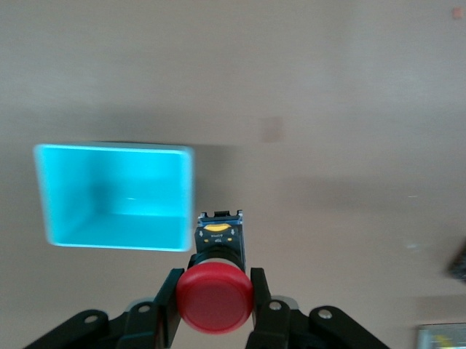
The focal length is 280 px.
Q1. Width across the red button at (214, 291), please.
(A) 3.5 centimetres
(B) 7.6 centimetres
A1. (A)

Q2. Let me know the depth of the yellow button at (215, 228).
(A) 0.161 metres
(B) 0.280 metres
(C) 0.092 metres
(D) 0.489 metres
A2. (A)

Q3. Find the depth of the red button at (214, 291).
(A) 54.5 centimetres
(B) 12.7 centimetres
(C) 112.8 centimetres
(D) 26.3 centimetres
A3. (B)

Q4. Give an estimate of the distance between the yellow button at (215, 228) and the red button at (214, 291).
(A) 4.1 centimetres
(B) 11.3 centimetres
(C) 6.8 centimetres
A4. (A)

